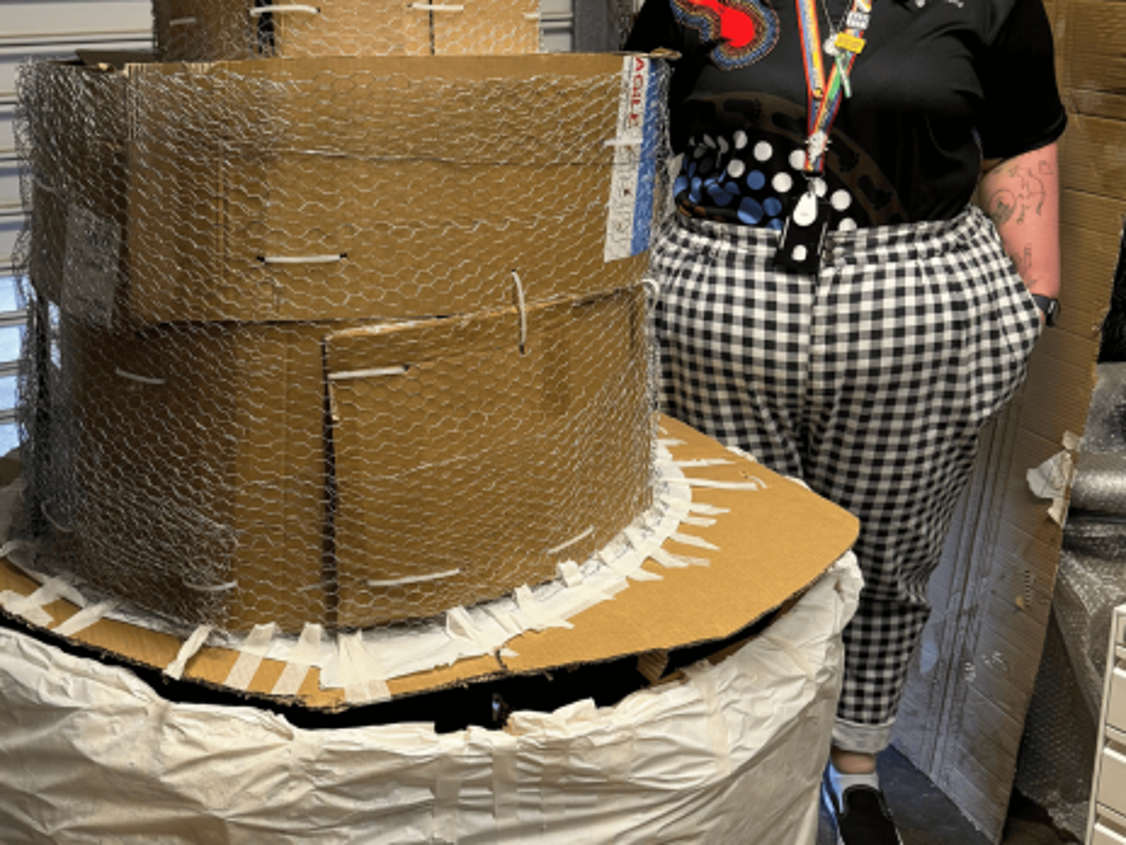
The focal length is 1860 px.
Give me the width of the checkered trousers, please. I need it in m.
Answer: about 0.68 m
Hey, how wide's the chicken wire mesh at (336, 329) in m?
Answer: about 0.88 m
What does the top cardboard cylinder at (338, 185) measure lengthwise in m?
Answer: about 0.85 m
